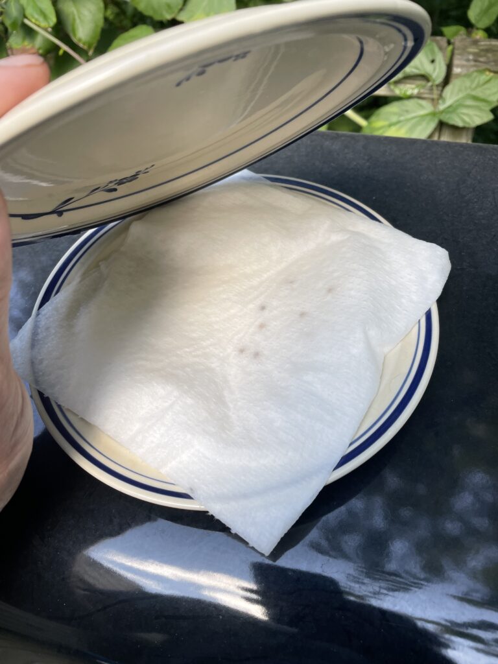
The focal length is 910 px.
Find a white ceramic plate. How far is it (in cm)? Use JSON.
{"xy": [158, 487], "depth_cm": 37.1}
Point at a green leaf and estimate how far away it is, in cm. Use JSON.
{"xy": [404, 119], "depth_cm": 75.4}
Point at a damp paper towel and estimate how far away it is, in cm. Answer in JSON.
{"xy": [234, 343], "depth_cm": 40.6}
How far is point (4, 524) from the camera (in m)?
0.40
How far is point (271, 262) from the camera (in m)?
0.43
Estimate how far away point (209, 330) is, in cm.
41.2
